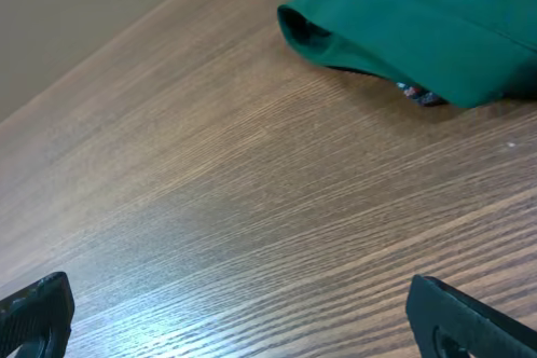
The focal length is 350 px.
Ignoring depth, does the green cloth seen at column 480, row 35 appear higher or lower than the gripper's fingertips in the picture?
higher

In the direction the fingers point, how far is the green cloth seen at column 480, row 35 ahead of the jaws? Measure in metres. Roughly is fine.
0.12

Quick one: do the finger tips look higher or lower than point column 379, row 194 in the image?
lower

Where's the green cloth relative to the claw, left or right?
right

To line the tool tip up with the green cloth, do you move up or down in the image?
up

